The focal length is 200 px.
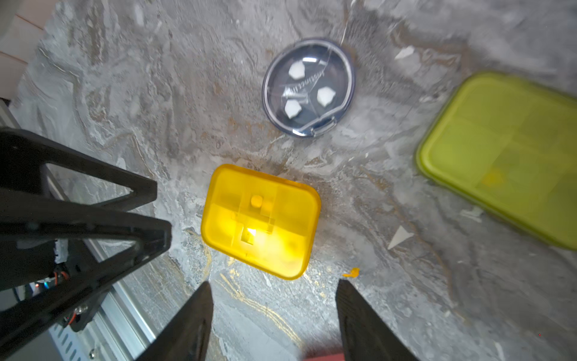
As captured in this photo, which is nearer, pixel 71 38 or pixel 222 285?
pixel 222 285

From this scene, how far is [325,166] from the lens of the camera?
6.68 inches

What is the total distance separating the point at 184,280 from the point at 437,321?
8.47 inches

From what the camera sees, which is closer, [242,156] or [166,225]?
[166,225]

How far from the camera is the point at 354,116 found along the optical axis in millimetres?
165

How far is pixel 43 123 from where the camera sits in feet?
0.986

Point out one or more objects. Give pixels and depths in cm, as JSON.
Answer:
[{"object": "yellow pillbox", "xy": [261, 220], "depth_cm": 15.9}]

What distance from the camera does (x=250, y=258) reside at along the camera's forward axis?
15.9cm

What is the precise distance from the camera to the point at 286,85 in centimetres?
16.9

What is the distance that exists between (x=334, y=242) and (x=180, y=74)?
22.8cm

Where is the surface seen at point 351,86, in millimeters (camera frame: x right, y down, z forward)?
(57, -65, 152)

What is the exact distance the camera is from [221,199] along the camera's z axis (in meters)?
0.169

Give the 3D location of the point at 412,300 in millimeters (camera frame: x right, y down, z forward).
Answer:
(97, 82, 144)

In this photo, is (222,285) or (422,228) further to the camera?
(222,285)

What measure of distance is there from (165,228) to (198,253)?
0.113 m

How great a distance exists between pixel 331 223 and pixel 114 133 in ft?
0.904

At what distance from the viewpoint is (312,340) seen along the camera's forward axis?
16.3 cm

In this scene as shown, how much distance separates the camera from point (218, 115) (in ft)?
0.676
